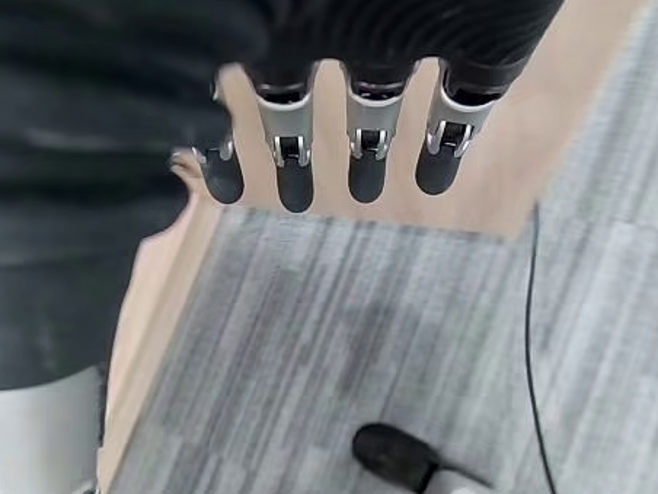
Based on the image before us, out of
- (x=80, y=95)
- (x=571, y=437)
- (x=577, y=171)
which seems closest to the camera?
(x=80, y=95)

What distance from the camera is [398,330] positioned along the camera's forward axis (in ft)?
1.904

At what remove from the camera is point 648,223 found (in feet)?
1.929

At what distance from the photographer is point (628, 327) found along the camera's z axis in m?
0.559

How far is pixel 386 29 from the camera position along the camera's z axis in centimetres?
7.7

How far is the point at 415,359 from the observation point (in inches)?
22.40

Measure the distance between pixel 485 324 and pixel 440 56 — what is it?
1.736 feet

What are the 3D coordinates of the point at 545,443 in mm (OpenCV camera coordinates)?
(246, 225, 532)

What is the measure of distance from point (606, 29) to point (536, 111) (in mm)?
76

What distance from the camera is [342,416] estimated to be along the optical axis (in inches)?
22.00

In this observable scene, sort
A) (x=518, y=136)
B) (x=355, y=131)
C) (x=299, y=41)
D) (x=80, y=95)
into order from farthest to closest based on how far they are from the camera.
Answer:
(x=518, y=136) → (x=355, y=131) → (x=299, y=41) → (x=80, y=95)

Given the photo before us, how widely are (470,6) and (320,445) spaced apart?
55.5cm

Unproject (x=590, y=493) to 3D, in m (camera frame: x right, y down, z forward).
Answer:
(0.288, 0.273, 0.514)

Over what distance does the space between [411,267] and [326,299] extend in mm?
115

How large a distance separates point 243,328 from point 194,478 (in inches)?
8.13

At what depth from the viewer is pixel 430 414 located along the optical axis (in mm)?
550

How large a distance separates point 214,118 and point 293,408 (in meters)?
0.548

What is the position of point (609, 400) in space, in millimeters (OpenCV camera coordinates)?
(315, 174, 539)

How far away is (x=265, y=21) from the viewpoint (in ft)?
0.208

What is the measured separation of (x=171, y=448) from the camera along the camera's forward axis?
22.39 inches

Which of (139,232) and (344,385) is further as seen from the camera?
(344,385)

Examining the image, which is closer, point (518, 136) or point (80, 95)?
point (80, 95)

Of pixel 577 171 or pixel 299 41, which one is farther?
pixel 577 171
